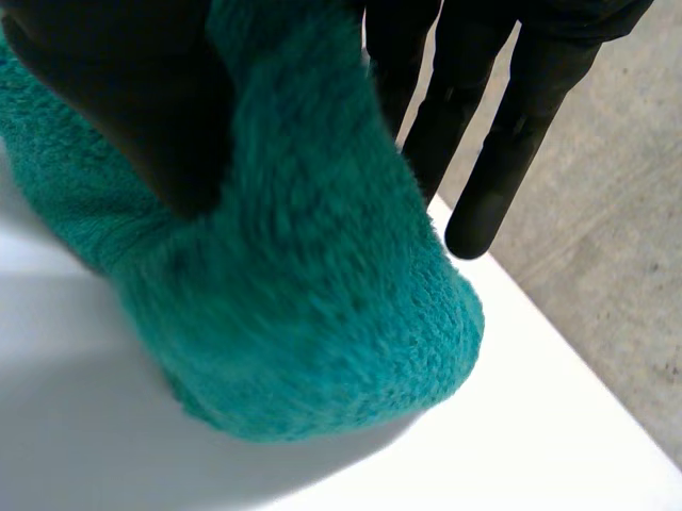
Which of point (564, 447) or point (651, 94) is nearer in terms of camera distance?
point (564, 447)

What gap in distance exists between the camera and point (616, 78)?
0.610 metres

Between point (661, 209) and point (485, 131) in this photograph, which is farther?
point (485, 131)

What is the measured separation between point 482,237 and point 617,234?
22.55 inches

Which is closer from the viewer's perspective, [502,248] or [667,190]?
[667,190]

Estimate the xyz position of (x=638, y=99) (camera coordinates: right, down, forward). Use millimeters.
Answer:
(428, -217, 590)

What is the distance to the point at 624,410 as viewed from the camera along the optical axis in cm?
54.0

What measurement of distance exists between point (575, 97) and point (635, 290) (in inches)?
11.87

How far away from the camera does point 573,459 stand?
0.282 meters

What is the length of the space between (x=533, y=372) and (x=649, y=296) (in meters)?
0.323

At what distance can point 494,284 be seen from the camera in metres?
0.523

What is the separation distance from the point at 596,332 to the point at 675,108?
325mm

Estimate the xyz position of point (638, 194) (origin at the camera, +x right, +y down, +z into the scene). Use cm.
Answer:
(41.9, -8.0, 57.8)

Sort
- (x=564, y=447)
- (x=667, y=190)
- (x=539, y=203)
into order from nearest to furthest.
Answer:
(x=564, y=447)
(x=667, y=190)
(x=539, y=203)

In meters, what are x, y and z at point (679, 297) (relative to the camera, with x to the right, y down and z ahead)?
(0.444, 0.059, 0.539)

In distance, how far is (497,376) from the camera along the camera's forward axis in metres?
0.292

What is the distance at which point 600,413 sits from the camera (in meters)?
0.425

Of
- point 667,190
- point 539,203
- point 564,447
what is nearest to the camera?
point 564,447

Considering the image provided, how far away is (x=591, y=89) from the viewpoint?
0.628 metres

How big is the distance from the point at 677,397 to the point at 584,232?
24.0 centimetres

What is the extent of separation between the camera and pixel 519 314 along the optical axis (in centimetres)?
49.7

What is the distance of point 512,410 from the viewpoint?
0.879 feet

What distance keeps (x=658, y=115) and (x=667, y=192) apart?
0.360ft
